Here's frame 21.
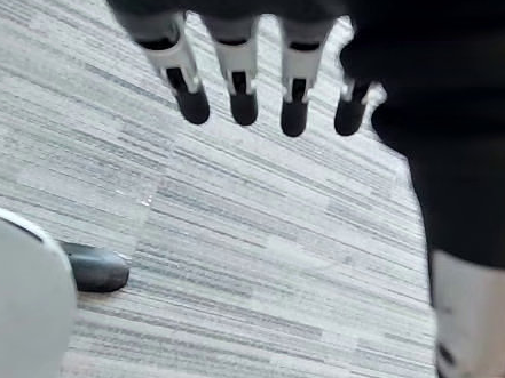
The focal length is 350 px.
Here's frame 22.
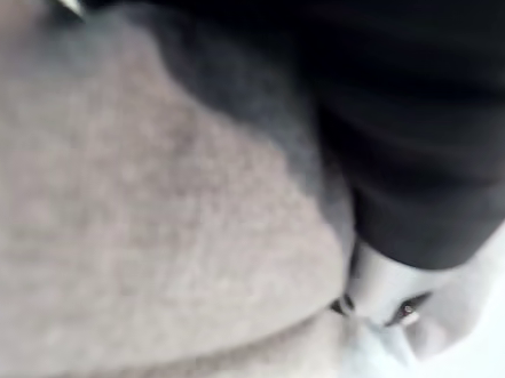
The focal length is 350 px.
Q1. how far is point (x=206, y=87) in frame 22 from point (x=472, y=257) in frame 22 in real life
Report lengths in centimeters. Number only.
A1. 6.3

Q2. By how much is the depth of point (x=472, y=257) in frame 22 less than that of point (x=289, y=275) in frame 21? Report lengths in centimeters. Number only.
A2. 55.9

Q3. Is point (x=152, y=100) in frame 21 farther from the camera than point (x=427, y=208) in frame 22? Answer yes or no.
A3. Yes

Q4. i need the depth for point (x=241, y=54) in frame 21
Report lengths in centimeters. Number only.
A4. 15.2

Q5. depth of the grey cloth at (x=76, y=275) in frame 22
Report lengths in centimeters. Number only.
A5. 4.7

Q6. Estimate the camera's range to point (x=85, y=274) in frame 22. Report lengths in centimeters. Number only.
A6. 4.7

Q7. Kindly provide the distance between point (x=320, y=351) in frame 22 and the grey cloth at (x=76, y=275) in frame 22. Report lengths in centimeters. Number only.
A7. 5.5

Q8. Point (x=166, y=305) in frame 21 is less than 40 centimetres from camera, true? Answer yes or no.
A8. No

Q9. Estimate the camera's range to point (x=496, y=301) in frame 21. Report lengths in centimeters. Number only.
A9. 6.6

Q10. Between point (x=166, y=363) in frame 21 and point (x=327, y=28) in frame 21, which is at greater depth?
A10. point (x=166, y=363) in frame 21

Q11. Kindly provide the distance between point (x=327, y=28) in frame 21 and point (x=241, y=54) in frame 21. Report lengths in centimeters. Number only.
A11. 4.6

